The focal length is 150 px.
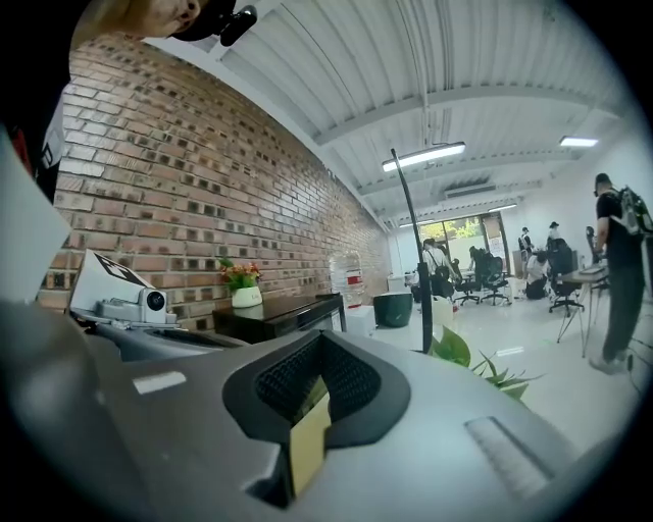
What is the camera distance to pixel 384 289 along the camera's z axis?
395.7 cm

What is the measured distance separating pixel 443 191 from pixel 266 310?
16.045 ft

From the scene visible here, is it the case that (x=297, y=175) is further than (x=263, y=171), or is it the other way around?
(x=297, y=175)

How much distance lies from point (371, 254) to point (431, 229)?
267.8 centimetres

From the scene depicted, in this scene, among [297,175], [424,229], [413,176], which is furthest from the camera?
[424,229]

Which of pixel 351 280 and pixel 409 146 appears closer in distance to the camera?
pixel 351 280

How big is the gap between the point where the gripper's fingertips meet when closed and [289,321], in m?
0.306

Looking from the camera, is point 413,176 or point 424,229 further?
point 424,229

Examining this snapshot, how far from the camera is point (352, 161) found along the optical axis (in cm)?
243.8

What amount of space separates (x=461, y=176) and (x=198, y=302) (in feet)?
15.633

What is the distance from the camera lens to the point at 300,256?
3.696 feet

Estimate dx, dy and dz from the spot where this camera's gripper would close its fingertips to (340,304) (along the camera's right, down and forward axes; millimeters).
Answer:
(67, 161, 535)

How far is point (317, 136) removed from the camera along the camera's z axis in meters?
1.777

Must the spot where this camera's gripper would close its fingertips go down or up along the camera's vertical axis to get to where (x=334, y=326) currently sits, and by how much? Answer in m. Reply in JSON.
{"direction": "down", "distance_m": 0.225}

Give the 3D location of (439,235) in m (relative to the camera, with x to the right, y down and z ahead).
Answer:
(3.583, -0.626, 4.212)

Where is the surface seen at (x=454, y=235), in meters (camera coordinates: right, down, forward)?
(4.029, -0.620, 3.982)

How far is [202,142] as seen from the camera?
0.534 m

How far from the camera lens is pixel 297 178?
1241mm

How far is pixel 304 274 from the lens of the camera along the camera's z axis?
113.0cm

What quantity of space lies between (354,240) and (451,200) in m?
3.405

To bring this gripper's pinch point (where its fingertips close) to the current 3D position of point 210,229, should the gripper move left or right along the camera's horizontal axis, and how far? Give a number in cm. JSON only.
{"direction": "left", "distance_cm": 50.3}

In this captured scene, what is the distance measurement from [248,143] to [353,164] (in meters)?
2.192

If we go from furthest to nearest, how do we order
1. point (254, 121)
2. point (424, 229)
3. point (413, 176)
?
1. point (424, 229)
2. point (413, 176)
3. point (254, 121)

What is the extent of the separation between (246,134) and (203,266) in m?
0.874

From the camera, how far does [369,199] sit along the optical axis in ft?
12.638

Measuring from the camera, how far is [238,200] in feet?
2.369

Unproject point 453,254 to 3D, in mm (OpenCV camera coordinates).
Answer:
(4006, -10, 4025)
